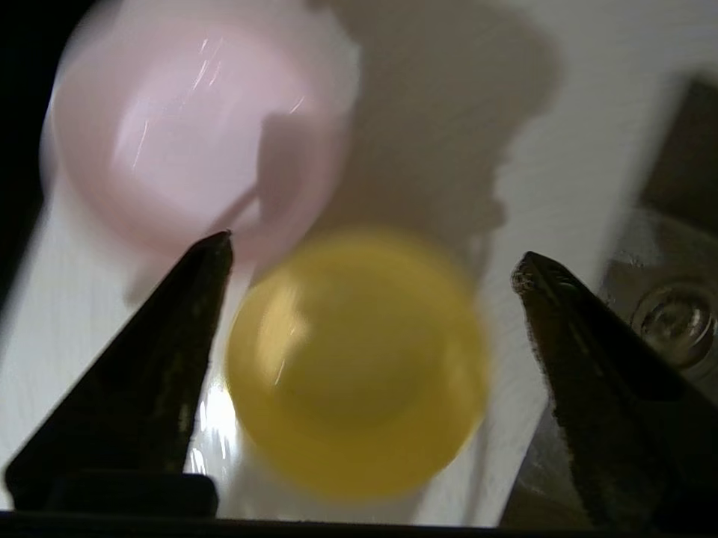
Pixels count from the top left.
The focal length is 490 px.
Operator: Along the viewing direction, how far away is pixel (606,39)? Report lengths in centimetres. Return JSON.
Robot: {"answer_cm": 29}
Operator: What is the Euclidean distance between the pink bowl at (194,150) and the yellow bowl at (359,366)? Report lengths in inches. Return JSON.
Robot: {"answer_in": 6}
